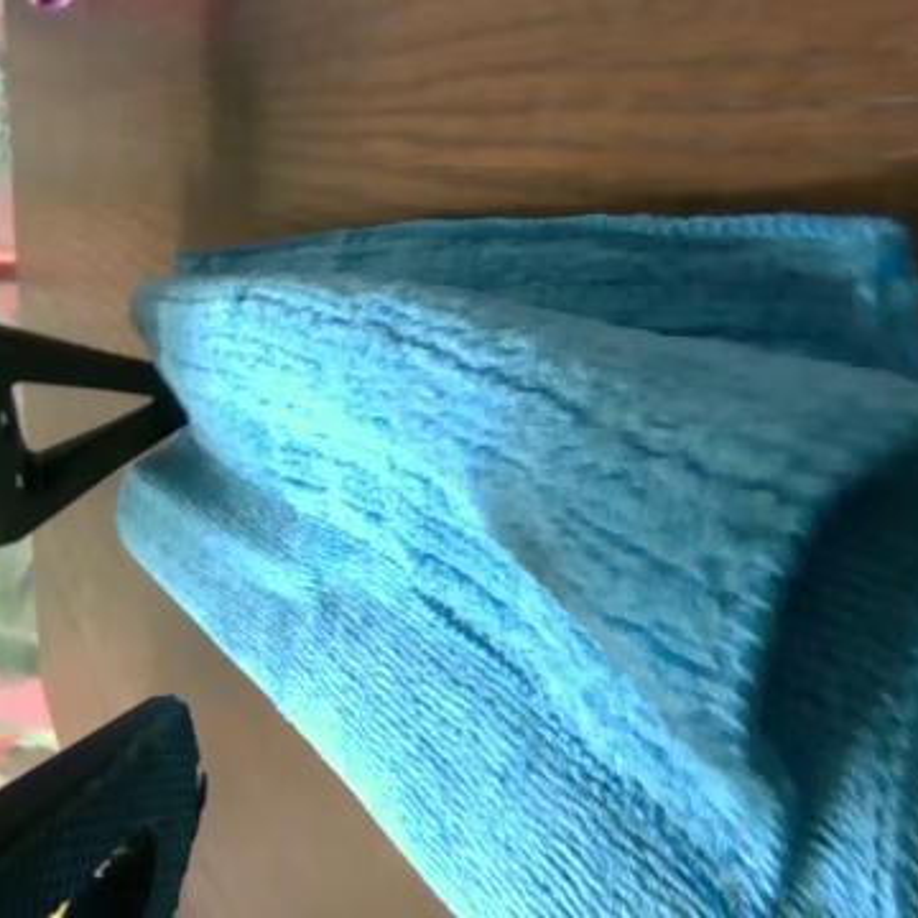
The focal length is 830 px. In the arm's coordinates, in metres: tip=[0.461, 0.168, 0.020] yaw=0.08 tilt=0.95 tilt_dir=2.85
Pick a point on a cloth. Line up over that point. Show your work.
Cloth: pixel (562, 511)
Spot straight below the gripper: (712, 686)
Gap right in the image ≈ -0.001 m
Gap up in the image ≈ 0.028 m
Image right, in the arm's axes = (cos(yaw), sin(yaw)) = (cos(0.08), sin(0.08)) = (0.997, 0.080)
Image up, in the arm's axes = (-sin(yaw), cos(yaw)) = (-0.080, 0.997)
Move = gap right · image right + gap up · image up = -0.001 · (0.997, 0.080) + 0.028 · (-0.080, 0.997) = (-0.003, 0.028) m
Target = tip + move = (0.461, 0.168) + (-0.003, 0.028) = (0.458, 0.196) m
Length of the move = √((-0.003)² + 0.028²) = 0.028 m
Already lined up (within 0.02 m)? 0.028 ≥ 0.02, so no
